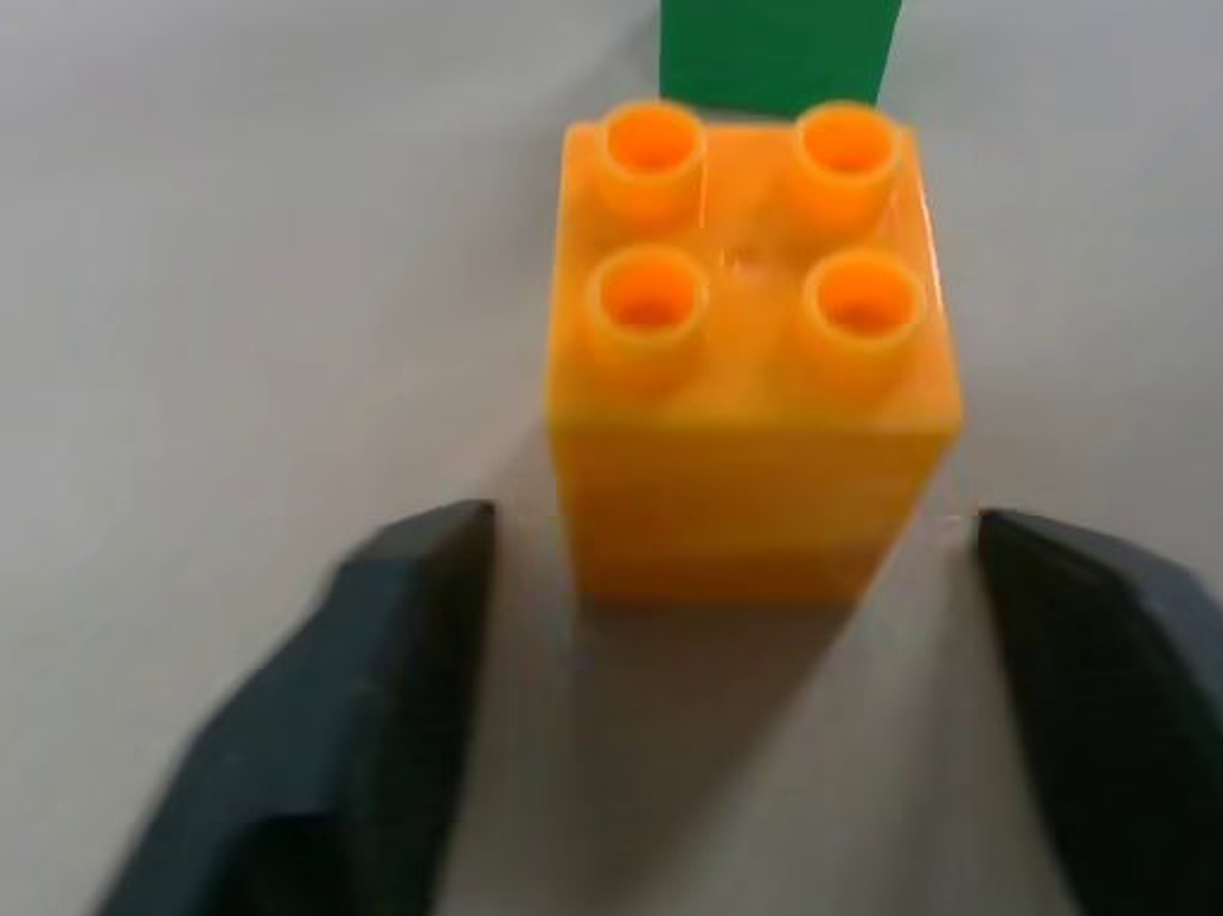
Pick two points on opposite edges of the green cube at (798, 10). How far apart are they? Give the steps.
Physical size ~ 3.0 cm
Endpoints: (663, 10), (898, 10)
Apparent size = 898 - 663 = 235 px
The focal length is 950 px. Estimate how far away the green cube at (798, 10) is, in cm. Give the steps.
Distance = focal length * physical size / apparent size = 950 * 3.0 / 235 = 12.1 cm
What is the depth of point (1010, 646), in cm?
9.2
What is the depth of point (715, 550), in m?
0.089
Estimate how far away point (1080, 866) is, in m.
0.080
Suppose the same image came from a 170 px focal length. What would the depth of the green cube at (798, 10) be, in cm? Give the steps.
Distance = focal length * physical size / apparent size = 170 * 3.0 / 235 = 2.2 cm
